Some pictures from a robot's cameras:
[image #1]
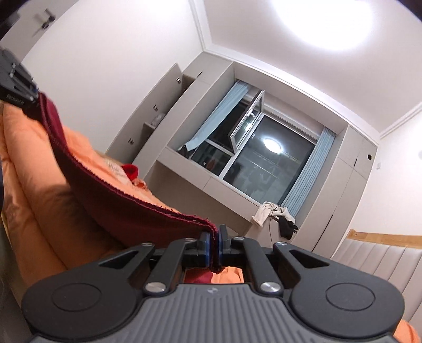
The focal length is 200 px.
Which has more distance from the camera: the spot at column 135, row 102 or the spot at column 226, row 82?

spot at column 226, row 82

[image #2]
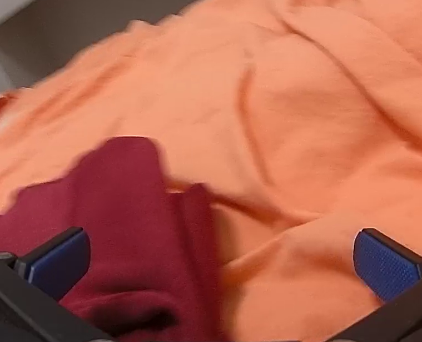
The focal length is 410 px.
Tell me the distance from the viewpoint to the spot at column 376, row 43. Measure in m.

0.26

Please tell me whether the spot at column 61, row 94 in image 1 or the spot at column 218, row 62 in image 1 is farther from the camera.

spot at column 218, row 62 in image 1

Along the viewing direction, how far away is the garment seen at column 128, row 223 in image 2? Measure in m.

0.21

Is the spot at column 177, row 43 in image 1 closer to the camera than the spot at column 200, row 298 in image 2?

No.

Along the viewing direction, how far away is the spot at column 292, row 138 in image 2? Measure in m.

0.26

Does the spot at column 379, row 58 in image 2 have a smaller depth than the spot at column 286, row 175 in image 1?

Yes.

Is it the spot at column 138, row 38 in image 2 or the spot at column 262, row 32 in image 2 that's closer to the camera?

spot at column 262, row 32 in image 2

